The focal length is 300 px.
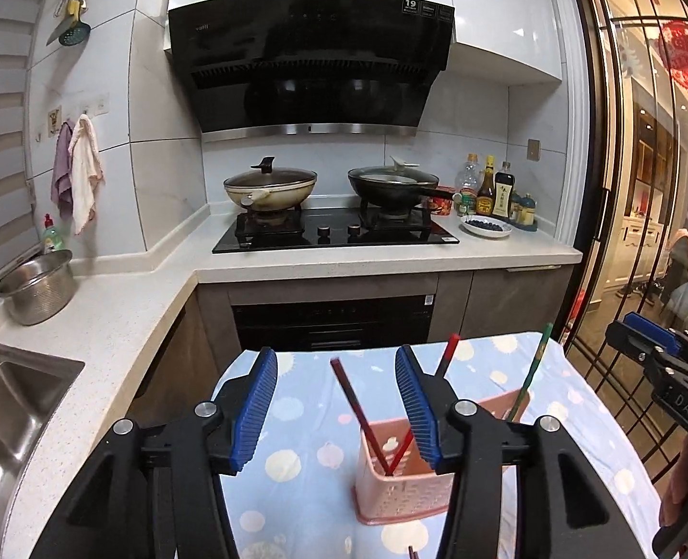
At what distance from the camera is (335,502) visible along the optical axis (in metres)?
0.281

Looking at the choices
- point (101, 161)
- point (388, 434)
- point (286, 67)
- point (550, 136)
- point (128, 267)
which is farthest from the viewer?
point (550, 136)

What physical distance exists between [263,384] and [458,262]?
798mm

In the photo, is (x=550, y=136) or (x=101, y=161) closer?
(x=101, y=161)

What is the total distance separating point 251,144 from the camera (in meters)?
1.109

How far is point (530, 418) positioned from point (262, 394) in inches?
18.59

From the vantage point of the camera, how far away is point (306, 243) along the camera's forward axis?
860 mm

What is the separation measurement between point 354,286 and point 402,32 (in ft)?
2.662

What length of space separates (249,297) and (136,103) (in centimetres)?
63.9

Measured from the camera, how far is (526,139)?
3.551 ft

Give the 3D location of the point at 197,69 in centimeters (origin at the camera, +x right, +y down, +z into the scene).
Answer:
(-46.0, -66.7, 67.8)

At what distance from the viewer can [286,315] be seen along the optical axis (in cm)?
82.6

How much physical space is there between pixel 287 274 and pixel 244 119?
0.701m

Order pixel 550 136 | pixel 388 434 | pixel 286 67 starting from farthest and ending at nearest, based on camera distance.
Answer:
pixel 550 136, pixel 286 67, pixel 388 434

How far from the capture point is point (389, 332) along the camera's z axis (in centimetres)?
90.4

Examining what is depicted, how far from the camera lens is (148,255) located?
0.677 m

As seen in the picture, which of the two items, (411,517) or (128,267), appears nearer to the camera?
(411,517)

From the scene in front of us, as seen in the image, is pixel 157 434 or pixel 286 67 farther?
pixel 286 67

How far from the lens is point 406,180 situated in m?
0.902

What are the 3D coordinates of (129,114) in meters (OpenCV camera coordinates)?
(-0.539, -0.416, 0.512)

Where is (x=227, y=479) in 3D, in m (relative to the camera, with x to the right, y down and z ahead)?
(-0.147, 0.258, 0.295)

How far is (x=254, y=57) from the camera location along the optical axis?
27.15 inches

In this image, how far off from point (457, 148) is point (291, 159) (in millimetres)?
775
